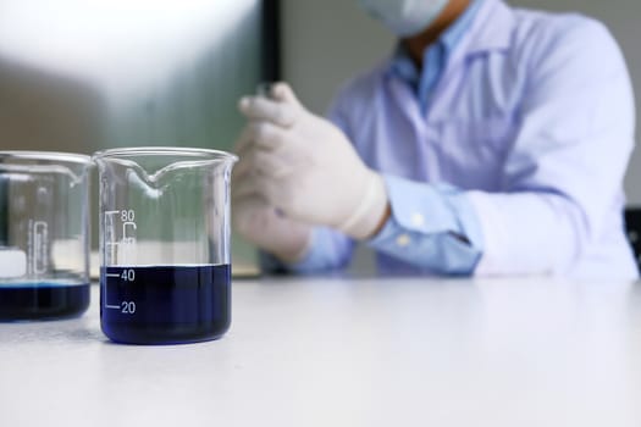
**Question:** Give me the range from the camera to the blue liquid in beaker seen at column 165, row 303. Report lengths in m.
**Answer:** 0.395 m

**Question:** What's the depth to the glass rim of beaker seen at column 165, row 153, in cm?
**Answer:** 41.0 cm

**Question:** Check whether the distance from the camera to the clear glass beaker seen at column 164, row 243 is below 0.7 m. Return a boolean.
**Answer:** True

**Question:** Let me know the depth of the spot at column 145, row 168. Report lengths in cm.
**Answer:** 41.3 cm

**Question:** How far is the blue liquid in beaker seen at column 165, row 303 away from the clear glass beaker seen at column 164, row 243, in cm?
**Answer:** 2.7 cm

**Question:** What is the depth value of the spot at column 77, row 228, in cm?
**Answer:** 49.1 cm

